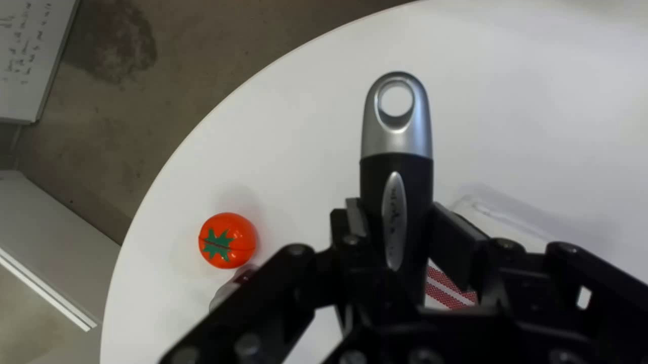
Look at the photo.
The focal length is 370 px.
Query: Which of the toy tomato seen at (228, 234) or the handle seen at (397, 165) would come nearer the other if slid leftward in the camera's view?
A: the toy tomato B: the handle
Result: B
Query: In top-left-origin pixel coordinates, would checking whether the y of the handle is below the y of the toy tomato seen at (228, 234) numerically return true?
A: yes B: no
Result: A
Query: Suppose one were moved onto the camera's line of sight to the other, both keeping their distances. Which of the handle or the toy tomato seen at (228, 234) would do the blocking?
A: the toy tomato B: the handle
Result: B
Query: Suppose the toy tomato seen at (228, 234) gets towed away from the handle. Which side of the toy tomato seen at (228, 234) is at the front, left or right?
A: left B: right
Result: A
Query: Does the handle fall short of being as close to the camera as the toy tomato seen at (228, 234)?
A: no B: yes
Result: A
